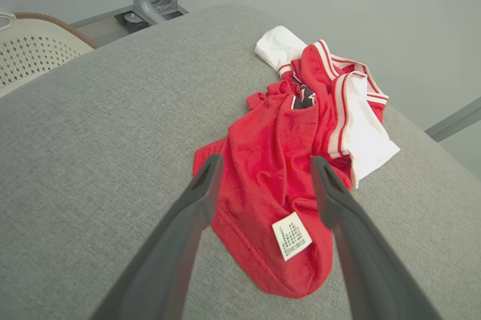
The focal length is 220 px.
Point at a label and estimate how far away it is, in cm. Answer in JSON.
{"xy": [291, 235], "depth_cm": 14.9}
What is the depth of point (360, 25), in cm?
55.2
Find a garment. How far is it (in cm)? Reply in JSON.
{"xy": [264, 190], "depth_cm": 15.9}
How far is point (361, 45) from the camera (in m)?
0.58
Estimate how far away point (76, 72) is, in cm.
19.2
